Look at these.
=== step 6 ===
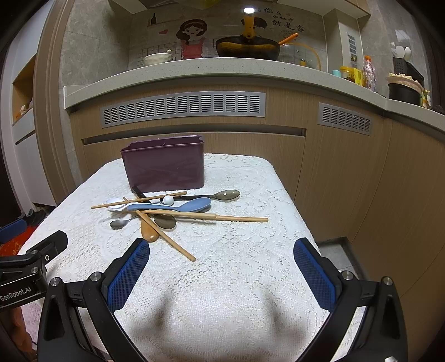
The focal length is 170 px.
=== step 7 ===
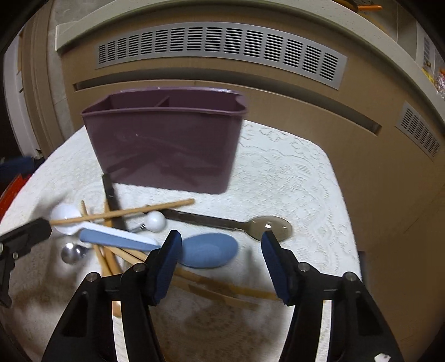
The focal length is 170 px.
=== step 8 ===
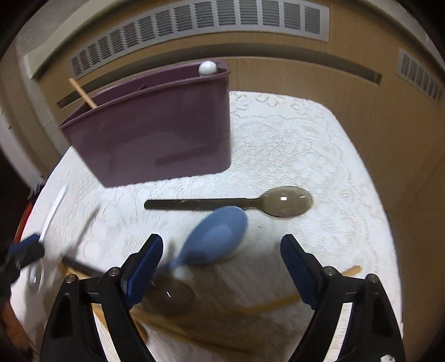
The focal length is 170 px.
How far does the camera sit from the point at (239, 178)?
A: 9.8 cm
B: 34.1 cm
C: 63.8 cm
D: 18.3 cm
D
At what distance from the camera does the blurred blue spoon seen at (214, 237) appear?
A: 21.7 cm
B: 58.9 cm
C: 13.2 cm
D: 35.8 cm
C
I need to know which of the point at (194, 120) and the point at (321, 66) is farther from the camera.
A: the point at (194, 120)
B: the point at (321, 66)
B
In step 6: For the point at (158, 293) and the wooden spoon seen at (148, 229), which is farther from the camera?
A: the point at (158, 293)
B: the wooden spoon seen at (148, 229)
B
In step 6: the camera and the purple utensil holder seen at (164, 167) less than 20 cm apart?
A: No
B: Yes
A
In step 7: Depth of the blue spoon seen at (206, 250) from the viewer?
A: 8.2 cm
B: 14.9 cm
B
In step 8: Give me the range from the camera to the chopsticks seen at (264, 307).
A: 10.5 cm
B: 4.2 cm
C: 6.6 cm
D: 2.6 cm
A
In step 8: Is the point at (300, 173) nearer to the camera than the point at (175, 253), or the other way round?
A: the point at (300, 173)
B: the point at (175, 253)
B
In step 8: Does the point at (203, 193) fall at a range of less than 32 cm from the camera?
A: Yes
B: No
A
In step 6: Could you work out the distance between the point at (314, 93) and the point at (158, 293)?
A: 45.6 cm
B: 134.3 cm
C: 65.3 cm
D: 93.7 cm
C
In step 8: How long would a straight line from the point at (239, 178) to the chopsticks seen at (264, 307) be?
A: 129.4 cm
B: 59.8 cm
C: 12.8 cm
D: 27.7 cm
C
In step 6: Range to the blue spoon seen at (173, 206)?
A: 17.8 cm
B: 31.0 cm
B
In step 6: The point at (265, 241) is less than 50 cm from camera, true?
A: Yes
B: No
A
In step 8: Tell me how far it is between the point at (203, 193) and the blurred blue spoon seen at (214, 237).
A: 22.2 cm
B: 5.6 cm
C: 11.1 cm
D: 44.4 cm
B
